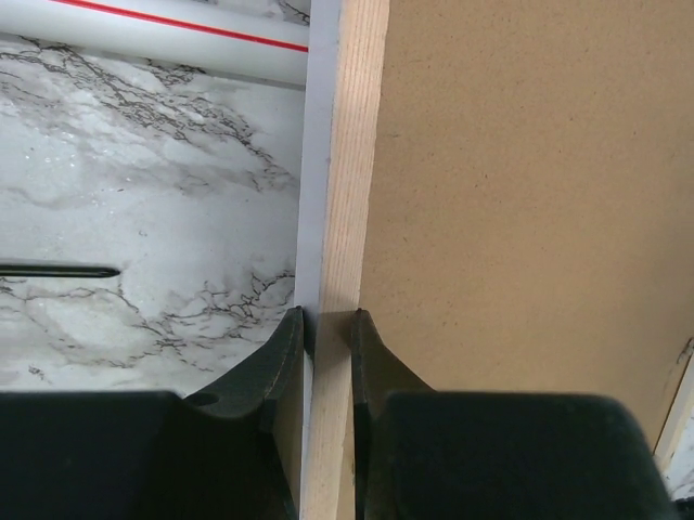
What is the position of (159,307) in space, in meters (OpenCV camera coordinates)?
(-0.099, 0.022, 0.220)

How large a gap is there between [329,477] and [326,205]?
0.359ft

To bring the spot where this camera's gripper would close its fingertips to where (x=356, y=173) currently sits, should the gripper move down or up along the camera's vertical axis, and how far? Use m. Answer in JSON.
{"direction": "up", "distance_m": 0.047}

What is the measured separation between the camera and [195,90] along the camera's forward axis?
0.20 meters

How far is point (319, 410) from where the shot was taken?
0.15 m

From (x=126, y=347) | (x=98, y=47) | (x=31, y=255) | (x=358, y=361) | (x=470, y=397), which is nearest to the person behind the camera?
(x=470, y=397)

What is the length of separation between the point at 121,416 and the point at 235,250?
0.20 metres

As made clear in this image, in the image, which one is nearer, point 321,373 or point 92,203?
point 321,373

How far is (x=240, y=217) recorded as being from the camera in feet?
0.73

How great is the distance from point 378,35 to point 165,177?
131 millimetres

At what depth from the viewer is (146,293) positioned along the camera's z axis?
0.22m

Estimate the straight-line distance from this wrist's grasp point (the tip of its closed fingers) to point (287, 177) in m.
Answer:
0.10

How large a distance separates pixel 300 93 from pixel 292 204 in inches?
2.21

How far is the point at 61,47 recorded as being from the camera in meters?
0.18

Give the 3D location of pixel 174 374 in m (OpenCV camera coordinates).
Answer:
(-0.097, 0.060, 0.232)

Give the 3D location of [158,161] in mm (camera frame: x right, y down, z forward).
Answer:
(-92, -50, 203)

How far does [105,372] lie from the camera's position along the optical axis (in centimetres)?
22.0

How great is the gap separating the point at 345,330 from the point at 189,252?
114mm

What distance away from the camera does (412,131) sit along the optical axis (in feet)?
0.52

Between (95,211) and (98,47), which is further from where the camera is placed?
(95,211)

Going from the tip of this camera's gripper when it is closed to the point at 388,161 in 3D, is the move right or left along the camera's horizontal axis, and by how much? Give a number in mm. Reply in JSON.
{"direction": "right", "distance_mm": 21}

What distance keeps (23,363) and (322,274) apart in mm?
174

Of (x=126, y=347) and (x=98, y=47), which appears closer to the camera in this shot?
(x=98, y=47)

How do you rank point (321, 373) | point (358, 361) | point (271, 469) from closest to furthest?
1. point (271, 469)
2. point (358, 361)
3. point (321, 373)

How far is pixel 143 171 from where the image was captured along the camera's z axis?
202mm

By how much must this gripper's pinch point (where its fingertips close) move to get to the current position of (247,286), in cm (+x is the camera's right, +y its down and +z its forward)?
(-4.9, -0.7, 8.3)

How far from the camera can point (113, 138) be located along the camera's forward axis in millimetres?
194
